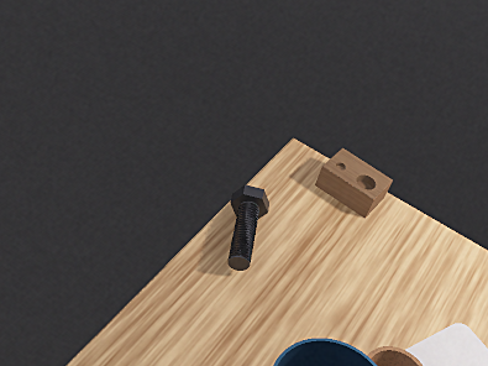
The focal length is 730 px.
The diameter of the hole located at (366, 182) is 2.0 cm.
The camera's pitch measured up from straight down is 47 degrees.
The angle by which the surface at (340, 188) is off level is 90 degrees.
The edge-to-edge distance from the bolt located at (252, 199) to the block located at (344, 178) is 7.2 cm.
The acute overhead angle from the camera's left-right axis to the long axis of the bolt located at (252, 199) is 82 degrees.
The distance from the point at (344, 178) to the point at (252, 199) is 10.3 cm.
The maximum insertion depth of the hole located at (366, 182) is 0.9 cm.
